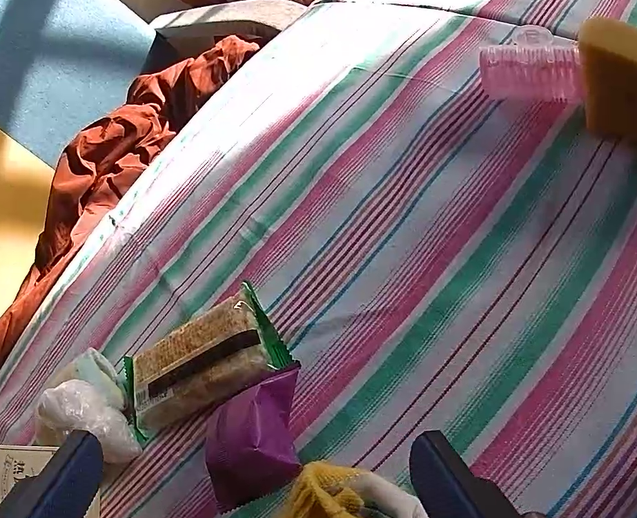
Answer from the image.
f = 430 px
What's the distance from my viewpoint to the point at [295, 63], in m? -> 0.385 m
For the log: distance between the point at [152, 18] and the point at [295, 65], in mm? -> 957 mm
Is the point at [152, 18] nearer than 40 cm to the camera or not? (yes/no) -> no
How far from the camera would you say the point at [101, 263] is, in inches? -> 14.5 in
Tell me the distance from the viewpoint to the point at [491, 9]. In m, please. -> 0.295 m
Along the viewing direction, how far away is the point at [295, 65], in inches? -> 15.0 in
